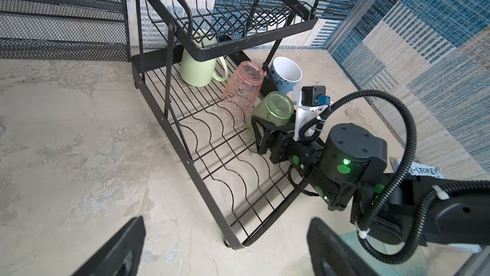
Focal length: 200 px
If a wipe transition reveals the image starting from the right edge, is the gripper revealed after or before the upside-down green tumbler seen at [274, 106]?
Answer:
after
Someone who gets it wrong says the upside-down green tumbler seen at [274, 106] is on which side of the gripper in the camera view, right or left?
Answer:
left
